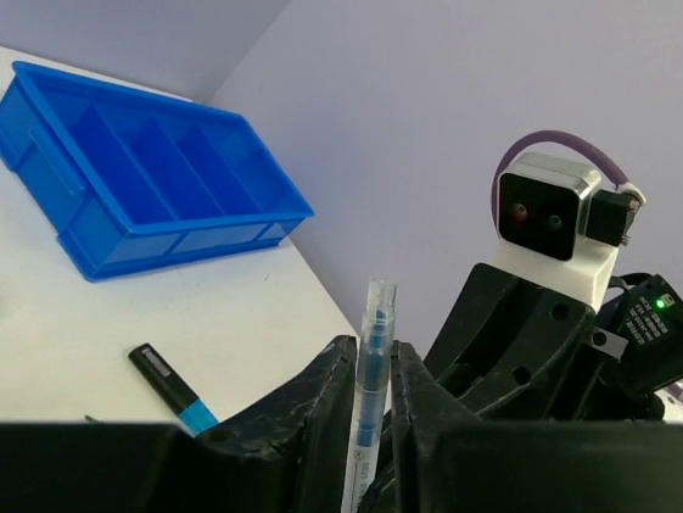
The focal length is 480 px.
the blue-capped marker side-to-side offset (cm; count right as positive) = -20
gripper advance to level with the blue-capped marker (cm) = 13
